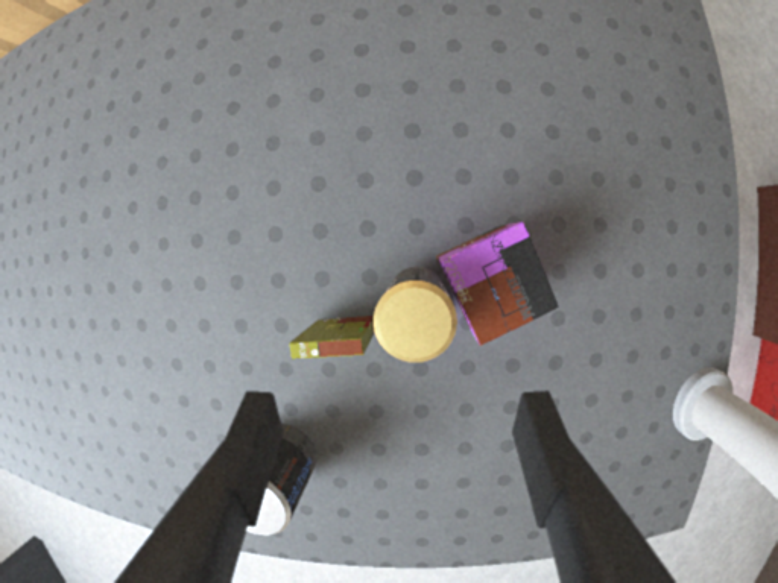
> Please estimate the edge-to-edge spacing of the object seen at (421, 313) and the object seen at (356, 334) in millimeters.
19
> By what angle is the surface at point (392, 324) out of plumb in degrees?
90
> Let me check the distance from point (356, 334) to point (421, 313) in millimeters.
81
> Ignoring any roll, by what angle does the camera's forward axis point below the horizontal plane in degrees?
81
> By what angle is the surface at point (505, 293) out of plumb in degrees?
90
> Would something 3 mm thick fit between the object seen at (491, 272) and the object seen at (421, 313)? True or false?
True.
